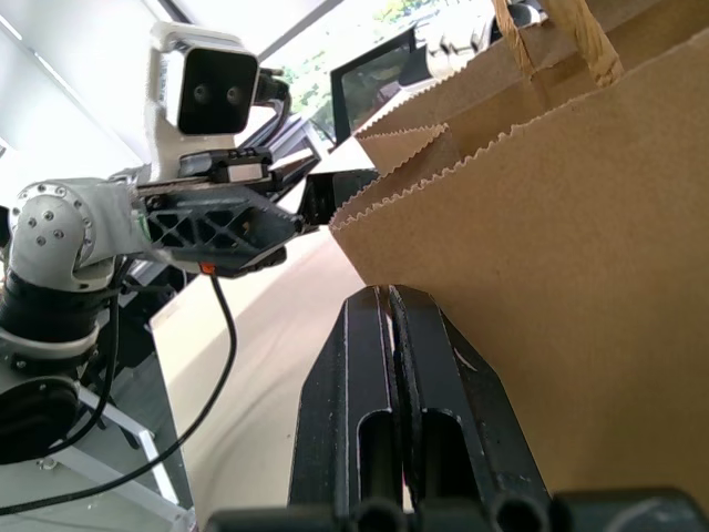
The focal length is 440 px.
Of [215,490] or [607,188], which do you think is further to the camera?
[215,490]

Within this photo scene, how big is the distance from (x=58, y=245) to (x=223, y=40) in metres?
0.142

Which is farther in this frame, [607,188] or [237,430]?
[237,430]

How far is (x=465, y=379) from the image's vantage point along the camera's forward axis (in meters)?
0.066

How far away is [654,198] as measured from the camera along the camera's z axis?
70 millimetres

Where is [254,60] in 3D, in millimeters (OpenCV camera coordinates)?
(-42, -92, 193)

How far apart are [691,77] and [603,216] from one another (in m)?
0.023

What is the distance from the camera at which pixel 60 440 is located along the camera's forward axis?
300mm

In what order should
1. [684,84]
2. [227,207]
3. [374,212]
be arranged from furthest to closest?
1. [227,207]
2. [374,212]
3. [684,84]

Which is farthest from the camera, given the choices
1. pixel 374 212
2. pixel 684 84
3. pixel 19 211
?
pixel 19 211

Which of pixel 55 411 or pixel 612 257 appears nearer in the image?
pixel 612 257

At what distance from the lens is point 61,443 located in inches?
11.42

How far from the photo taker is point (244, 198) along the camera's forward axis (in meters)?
0.151

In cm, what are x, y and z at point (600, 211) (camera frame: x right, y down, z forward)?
(4.2, -1.0, 7.4)

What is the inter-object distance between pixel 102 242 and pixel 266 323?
0.184 m

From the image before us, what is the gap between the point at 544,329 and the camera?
0.089m

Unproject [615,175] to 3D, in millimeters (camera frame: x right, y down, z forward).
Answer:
(43, -15, 70)

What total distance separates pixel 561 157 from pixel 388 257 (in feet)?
0.123

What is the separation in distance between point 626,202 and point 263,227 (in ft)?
0.355

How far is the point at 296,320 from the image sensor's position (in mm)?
375

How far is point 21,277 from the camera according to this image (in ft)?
0.779

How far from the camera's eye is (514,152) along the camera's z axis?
7.3 centimetres
